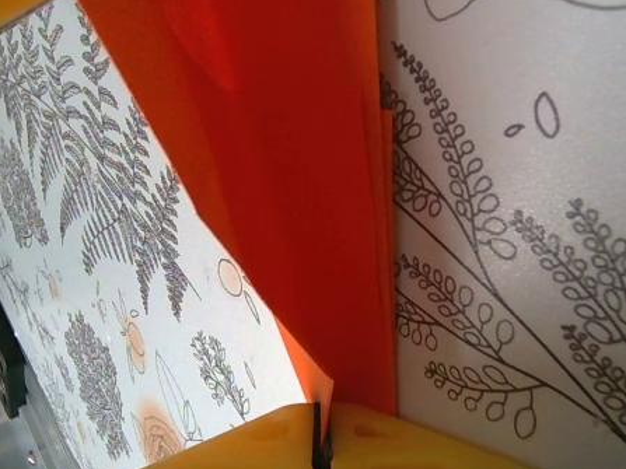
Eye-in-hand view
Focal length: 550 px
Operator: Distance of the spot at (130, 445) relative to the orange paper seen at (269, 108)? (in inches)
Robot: 6.5
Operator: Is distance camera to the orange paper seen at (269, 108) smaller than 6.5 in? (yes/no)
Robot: yes
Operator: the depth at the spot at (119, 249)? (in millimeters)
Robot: 157
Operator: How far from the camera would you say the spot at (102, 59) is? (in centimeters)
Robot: 13.4
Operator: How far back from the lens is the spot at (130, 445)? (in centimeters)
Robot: 19.7
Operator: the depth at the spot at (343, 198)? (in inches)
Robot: 2.8
